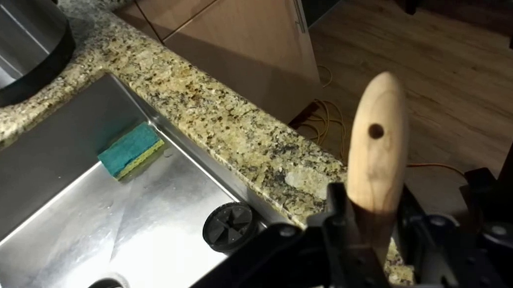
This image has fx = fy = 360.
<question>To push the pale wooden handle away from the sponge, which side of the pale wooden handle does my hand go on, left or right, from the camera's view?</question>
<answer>left</answer>
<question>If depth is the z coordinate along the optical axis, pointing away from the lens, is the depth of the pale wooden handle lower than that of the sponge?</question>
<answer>yes</answer>
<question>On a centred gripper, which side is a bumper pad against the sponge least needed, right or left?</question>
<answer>right</answer>
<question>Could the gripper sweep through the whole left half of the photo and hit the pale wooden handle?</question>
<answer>no</answer>
